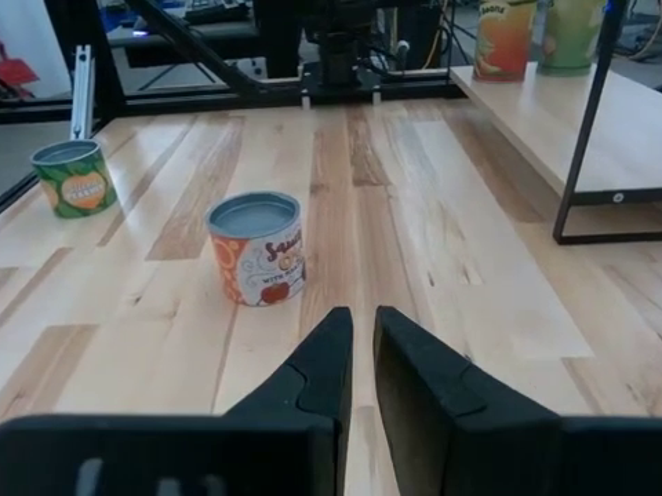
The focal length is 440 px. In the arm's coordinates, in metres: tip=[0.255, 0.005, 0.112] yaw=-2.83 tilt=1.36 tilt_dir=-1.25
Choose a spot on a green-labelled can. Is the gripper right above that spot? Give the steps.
Green-labelled can: pixel (69, 163)
Going straight down, the gripper lands: below the image
Gap right in the image ≈ -0.263 m
Gap up in the image ≈ 0.331 m
Image right, in the arm's axes = (cos(yaw), sin(yaw)) = (cos(-2.83), sin(-2.83)) = (-0.952, -0.307)
Image up, in the arm's axes = (-sin(yaw), cos(yaw)) = (0.307, -0.952)
Move = gap right * image right + gap up * image up = -0.263 * (-0.952, -0.307) + 0.331 * (0.307, -0.952) = (0.352, -0.234) m
Goal = tip + move = (0.255, 0.005) + (0.352, -0.234) = (0.607, -0.229) m
Length of the move = sqrt(0.352^2 + (-0.234)^2) = 0.423 m
Lined up (within 0.02 m)? 0.423 >= 0.02, so no
